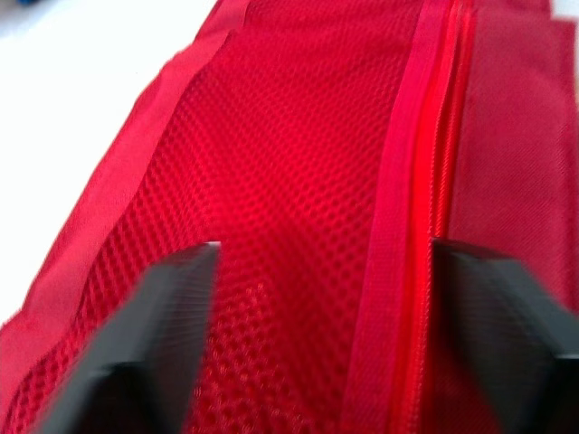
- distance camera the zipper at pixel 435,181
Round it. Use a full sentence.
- The distance between the lens and the zipper at pixel 435,181 is 11 centimeters.
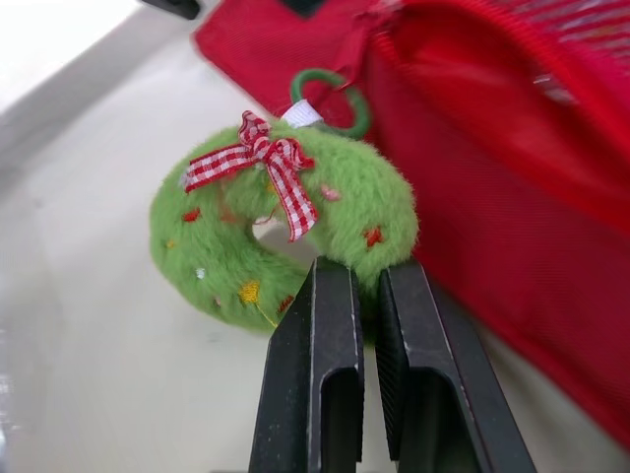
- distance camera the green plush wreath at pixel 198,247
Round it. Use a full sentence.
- The distance between the lens and the green plush wreath at pixel 198,247 is 9 centimeters.
